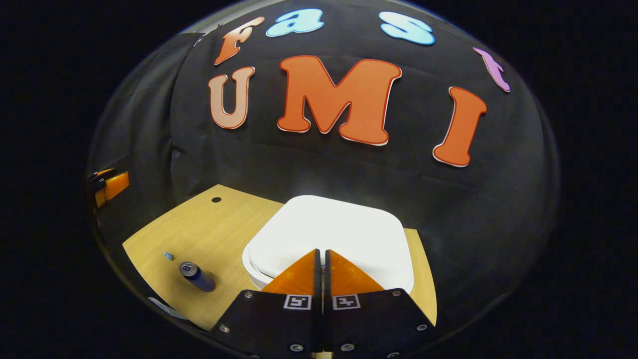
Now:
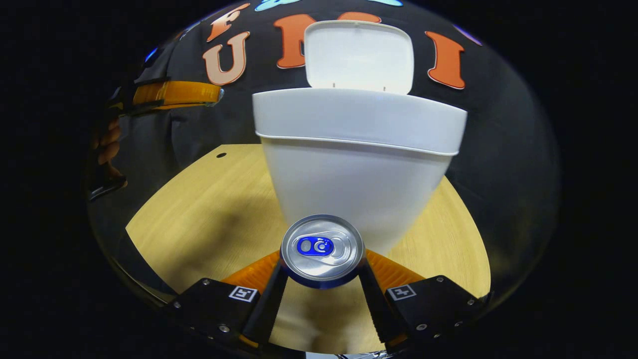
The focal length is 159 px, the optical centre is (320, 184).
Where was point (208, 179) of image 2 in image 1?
[201, 227]
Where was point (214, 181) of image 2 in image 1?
[206, 232]
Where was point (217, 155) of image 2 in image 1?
[212, 199]
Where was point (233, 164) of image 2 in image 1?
[227, 215]
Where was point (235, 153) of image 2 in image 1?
[230, 201]
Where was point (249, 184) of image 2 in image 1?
[239, 245]
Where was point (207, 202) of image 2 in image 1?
[200, 253]
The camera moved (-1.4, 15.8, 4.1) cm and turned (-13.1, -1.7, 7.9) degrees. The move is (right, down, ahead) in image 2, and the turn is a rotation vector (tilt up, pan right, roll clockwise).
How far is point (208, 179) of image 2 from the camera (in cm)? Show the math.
In image 1: (201, 227)
Lens distortion: too large to triangulate
Depth ≈ 48.1 cm
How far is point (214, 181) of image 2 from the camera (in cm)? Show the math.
In image 1: (206, 232)
Lens distortion: too large to triangulate
Depth ≈ 46.9 cm
